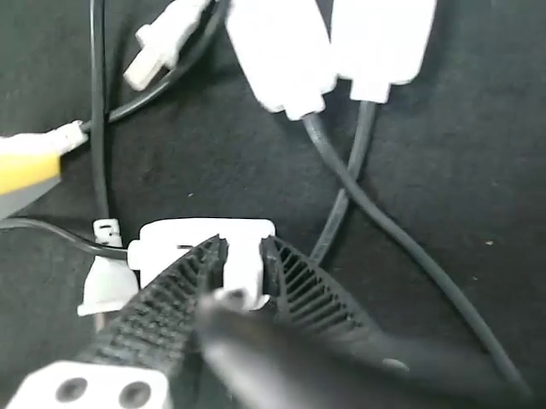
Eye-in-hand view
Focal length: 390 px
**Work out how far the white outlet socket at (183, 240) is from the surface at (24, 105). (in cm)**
around 10.5cm

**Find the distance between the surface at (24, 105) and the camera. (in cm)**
around 17.6cm

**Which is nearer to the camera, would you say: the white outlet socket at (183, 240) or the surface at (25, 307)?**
the white outlet socket at (183, 240)

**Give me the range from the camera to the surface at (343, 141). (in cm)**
around 14.6cm

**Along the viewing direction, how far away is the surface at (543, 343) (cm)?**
around 13.3cm

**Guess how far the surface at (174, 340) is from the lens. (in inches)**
around 3.4in

